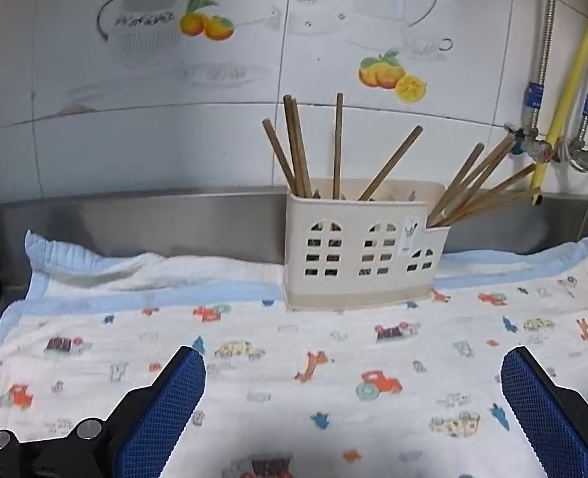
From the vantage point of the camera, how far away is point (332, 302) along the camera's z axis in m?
0.434

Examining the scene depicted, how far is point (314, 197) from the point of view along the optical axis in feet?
1.395

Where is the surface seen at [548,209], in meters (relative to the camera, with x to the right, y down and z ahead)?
(0.465, -0.058, 0.563)

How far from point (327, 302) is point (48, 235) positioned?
388 millimetres

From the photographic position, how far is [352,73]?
1.416 feet

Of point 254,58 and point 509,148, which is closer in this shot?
point 509,148

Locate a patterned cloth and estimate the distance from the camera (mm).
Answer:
[326, 398], 315 mm

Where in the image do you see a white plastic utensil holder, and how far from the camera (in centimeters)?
(365, 254), 40.5 centimeters

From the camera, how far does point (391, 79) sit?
44.3 cm

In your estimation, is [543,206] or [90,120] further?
[543,206]

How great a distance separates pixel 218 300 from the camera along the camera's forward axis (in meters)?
0.439

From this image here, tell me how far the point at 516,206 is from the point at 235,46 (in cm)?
50.4

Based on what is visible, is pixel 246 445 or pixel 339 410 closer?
pixel 246 445

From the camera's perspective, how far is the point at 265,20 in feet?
1.260

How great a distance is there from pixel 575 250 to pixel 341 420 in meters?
0.522

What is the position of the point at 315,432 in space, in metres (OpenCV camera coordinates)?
(0.013, 0.163, 0.282)

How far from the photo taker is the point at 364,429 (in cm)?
28.4

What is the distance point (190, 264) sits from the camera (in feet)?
1.483

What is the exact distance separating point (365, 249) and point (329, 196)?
0.250 feet
